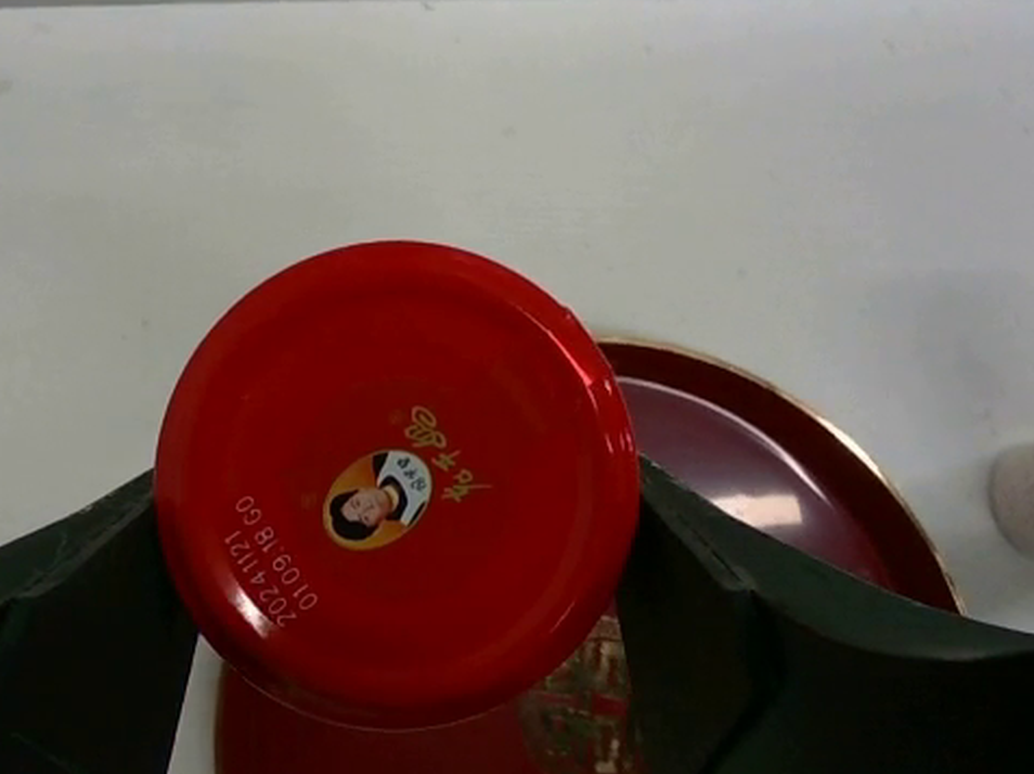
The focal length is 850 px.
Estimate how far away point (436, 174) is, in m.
0.41
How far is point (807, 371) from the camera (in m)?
0.39
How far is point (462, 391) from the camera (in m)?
0.12
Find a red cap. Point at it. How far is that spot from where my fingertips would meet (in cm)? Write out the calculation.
Where the fingertips would meet: at (410, 470), depth ≈ 14.9 cm
Red cap: at (397, 493), depth ≈ 11.5 cm
Ahead = object depth − fingertip depth = 11.5 − 14.9 = -3.4 cm
Right of the fingertips ≈ -0.1 cm
Down from the fingertips ≈ -0.1 cm
Distance = √(ahead² + right² + down²) = √((-3.4)² + (-0.1)² + (-0.1)²) = 3.4 cm
